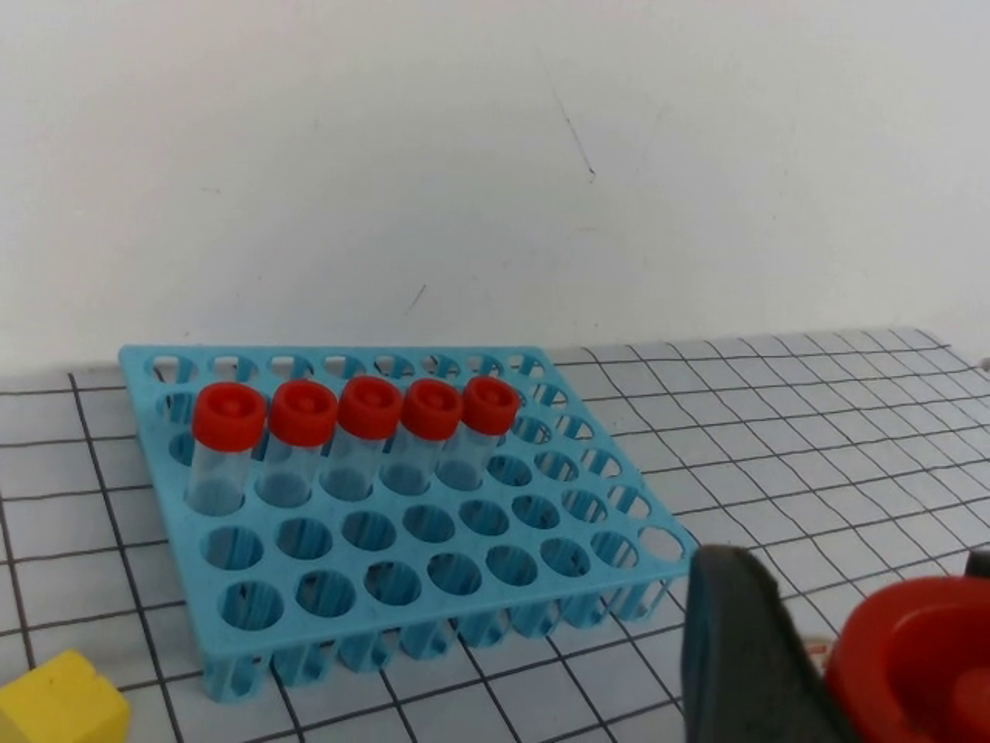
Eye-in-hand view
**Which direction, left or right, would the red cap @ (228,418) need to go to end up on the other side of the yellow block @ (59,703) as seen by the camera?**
Left

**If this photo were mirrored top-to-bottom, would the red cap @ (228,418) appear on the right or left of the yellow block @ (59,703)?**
Right

